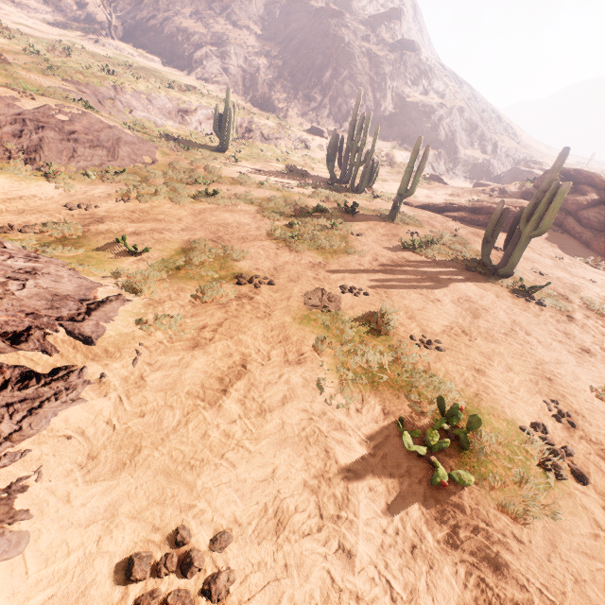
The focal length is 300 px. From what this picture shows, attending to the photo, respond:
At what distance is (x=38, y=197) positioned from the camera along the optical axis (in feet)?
29.5

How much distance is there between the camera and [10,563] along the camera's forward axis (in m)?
2.12

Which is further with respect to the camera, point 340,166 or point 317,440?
point 340,166

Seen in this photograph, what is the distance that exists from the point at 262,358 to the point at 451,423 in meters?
2.77

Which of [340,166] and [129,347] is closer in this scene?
[129,347]

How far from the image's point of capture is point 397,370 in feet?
16.3

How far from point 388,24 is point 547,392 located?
3513 inches

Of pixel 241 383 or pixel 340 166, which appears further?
pixel 340 166

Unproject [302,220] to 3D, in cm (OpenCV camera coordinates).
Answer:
(2, -311, 1149)

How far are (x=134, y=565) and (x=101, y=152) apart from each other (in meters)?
15.4

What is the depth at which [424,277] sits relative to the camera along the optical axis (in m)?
8.82

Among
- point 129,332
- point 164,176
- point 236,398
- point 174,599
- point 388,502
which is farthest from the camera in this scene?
point 164,176

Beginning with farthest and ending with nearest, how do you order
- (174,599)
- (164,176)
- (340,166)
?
(340,166) > (164,176) > (174,599)

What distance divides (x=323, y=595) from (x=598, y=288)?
43.6ft

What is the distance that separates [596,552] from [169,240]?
9.06 meters

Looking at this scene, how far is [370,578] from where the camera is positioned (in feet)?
8.43

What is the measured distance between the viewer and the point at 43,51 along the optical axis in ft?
78.7

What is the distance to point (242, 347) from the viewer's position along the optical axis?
4.82 meters

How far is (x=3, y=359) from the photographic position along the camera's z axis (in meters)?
2.97

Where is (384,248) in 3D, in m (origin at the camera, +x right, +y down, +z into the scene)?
(2.87, -1.91, 10.63)

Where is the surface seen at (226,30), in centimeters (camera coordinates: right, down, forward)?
(-1322, -4722, 5256)

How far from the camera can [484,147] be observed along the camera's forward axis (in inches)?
1788

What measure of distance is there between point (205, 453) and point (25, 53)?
32051 mm
